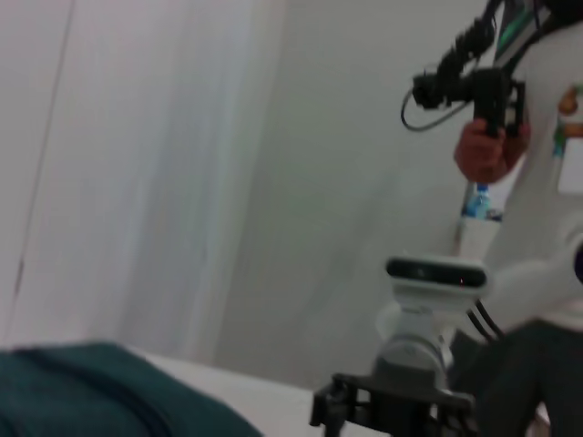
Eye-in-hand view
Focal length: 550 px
Prompt: How far is the point at pixel (138, 174) from where the picture was taken, in cm?
Response: 93.4 cm

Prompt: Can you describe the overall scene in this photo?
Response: The blurry, tilted view shows robotic equipment in front of pale walls or panels, including a white arm with a dark-fronted device on it. Dark green fabric lies in the lower left corner. At the upper right, a dark mechanism with a cable is next to something reddish-orange.

Prompt: camera to point (293, 213) longer than camera to point (63, 238)?
Response: yes

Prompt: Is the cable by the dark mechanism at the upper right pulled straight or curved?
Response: It is curved, hanging in a loose loop.

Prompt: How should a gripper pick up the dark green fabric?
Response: Pinch a loose fold of it gently and lift slowly so it doesn't snag.

